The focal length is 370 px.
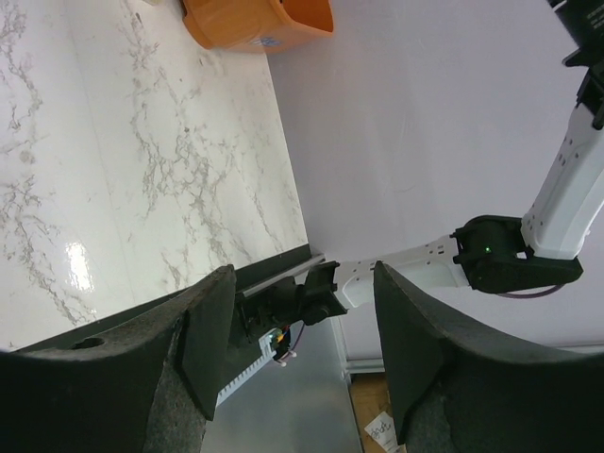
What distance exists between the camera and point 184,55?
1.952 feet

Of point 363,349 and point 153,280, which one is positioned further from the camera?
point 363,349

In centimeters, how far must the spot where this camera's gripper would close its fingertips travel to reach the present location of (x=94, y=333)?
32.2

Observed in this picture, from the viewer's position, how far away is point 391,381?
120mm

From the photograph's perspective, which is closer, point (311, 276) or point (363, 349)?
point (311, 276)

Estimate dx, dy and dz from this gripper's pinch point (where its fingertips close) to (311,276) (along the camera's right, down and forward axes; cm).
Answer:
(0.9, 6.2, 47.0)

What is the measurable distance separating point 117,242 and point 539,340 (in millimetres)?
831

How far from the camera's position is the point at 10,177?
1.078 ft

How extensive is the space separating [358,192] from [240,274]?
38.7 centimetres

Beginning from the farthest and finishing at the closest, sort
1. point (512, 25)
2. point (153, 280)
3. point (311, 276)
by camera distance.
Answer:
point (512, 25), point (311, 276), point (153, 280)

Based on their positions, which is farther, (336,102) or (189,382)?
(336,102)

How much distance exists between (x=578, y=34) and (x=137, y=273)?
0.49 metres

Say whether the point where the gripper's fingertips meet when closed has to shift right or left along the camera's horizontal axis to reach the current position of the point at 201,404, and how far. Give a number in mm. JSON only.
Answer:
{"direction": "left", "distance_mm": 28}

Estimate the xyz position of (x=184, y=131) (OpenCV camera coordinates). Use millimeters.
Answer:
(-186, -145, 558)

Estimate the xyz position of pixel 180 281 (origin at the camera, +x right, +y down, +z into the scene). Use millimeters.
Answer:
(-169, 72, 493)

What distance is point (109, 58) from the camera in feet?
1.49

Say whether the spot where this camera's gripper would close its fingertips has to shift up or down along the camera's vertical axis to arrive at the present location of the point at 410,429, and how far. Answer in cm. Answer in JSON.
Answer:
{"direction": "down", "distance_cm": 3.5}

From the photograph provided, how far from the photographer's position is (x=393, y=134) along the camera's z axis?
84.0cm

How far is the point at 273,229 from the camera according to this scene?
0.75 metres

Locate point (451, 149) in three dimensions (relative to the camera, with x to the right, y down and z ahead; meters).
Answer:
(0.312, -0.169, 0.799)

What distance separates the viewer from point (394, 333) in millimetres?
113

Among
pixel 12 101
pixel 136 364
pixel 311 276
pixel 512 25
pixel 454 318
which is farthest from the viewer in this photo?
pixel 512 25

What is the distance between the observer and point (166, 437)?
81mm

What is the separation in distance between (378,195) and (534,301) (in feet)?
1.32

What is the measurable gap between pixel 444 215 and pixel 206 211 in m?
0.53

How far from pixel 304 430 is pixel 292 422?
0.05 m

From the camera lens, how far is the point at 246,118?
740mm
